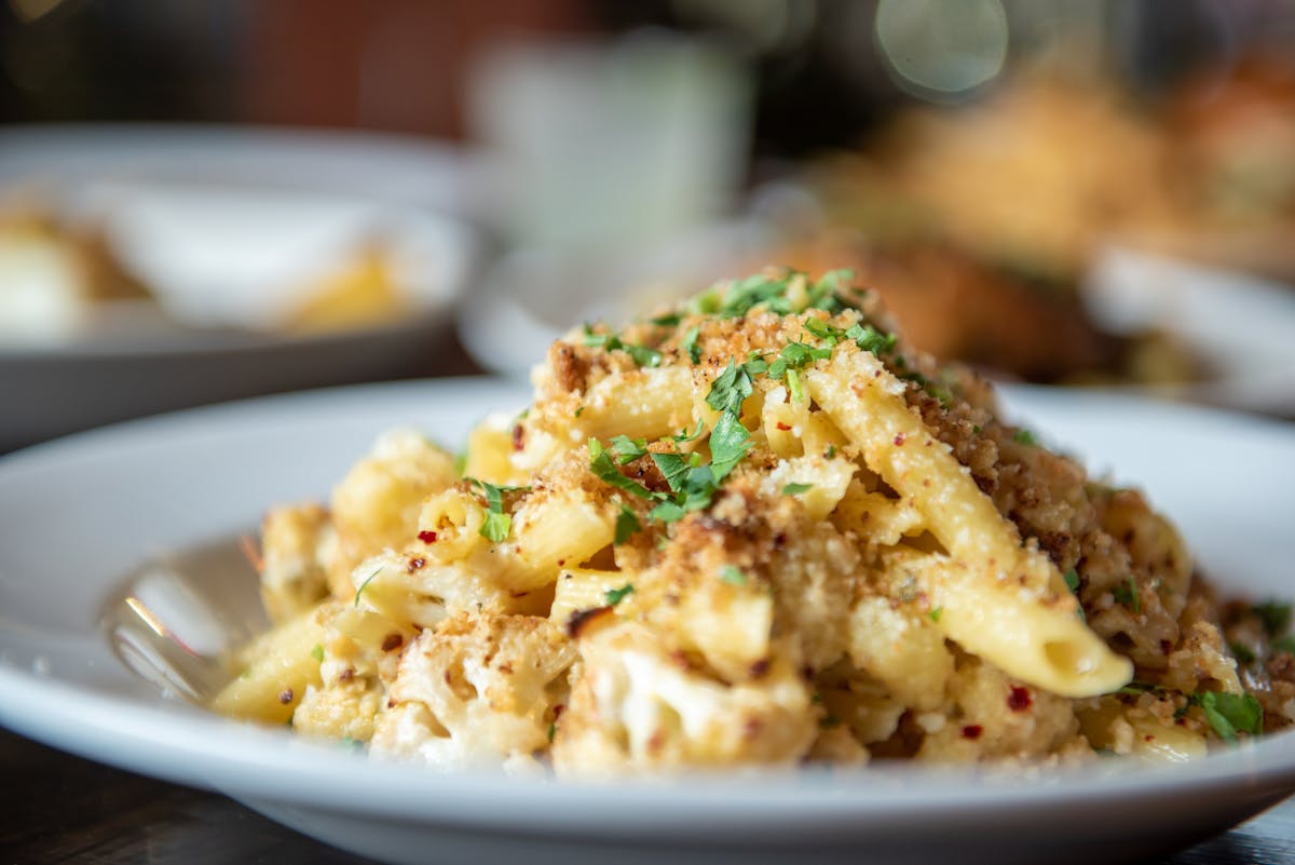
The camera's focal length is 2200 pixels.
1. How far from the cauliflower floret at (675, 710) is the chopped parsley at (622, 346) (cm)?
8.9 cm
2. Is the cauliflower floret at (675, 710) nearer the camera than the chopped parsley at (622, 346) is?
yes
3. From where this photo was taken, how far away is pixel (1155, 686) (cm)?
33.1 cm
